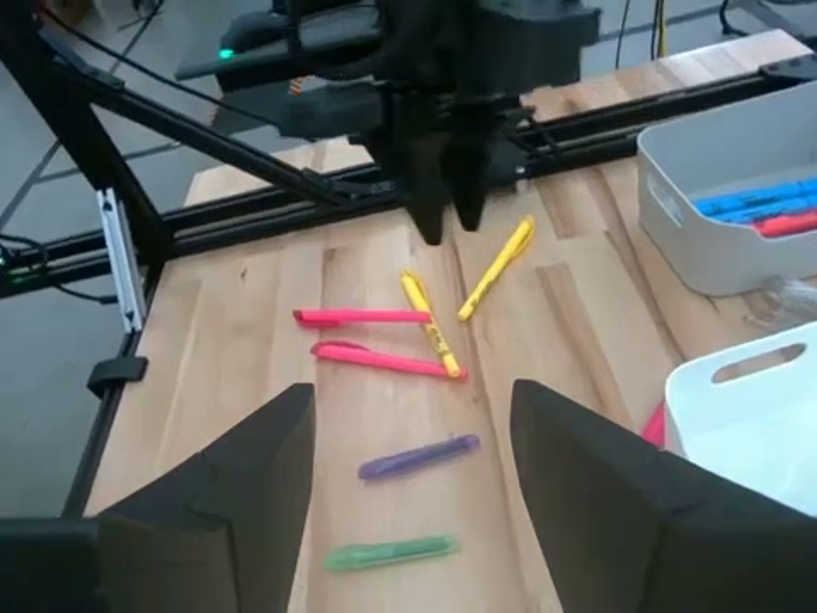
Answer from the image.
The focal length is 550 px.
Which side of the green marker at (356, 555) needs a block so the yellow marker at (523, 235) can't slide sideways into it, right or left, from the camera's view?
right
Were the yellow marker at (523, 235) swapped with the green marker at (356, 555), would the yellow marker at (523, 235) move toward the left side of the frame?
yes
